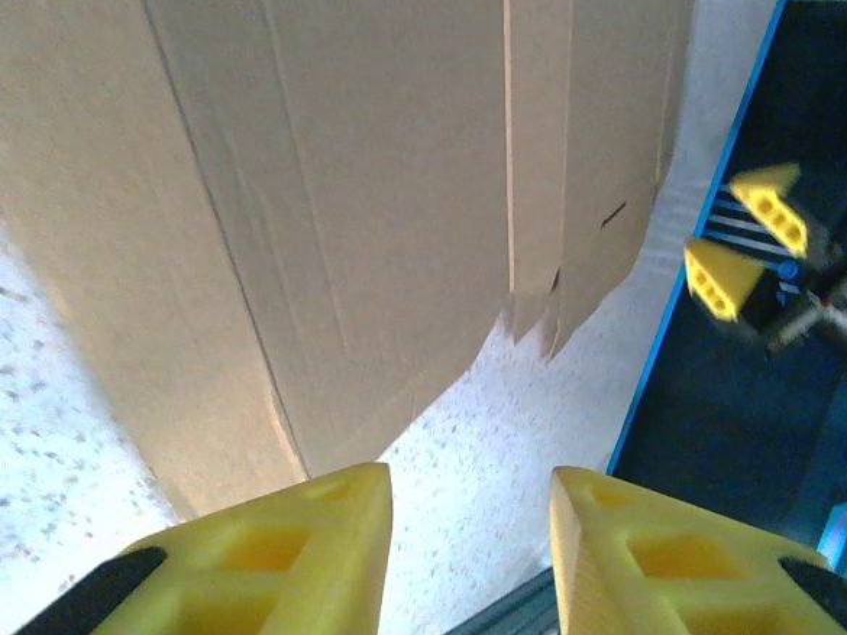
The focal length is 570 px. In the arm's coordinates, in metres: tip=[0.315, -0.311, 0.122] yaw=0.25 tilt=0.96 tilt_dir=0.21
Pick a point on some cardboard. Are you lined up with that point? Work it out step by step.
Cardboard: pixel (104, 201)
Where the gripper would land if lowered straight down: (138, 303)
Error right in the image ≈ 0.000 m
Error up in the image ≈ 0.029 m
Image right, in the arm's axes = (cos(yaw), sin(yaw)) = (cos(0.25), sin(0.25)) = (0.969, 0.247)
Image up, in the arm's axes = (-sin(yaw), cos(yaw)) = (-0.247, 0.969)
Move = error right × image right + error up × image up = 0.000 × (0.969, 0.247) + 0.029 × (-0.247, 0.969) = (-0.007, 0.028) m
New position = tip + move = (0.315, -0.311) + (-0.007, 0.028) = (0.308, -0.283) m
Length of the move = √((-0.007)² + 0.028²) = 0.029 m
Lined up (within 0.02 m)? 0.029 ≥ 0.02, so no
